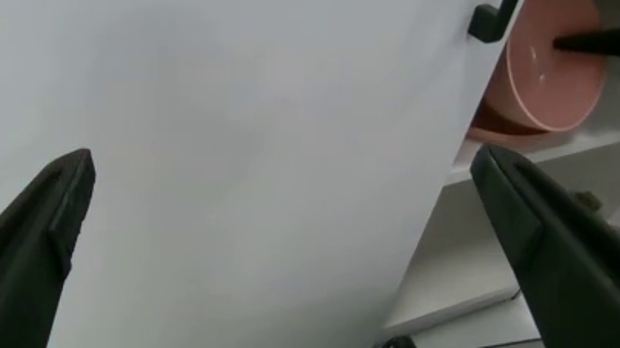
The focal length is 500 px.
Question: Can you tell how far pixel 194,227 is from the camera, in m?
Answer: 0.337 meters.

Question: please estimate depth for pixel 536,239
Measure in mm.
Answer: 109 millimeters.

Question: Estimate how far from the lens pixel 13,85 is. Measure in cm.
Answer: 22.0 centimeters.

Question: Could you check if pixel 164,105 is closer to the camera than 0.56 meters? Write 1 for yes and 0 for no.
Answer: 1

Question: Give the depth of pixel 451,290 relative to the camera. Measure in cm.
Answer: 74.1 centimeters.

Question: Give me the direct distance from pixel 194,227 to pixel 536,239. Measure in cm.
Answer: 26.2 centimeters.

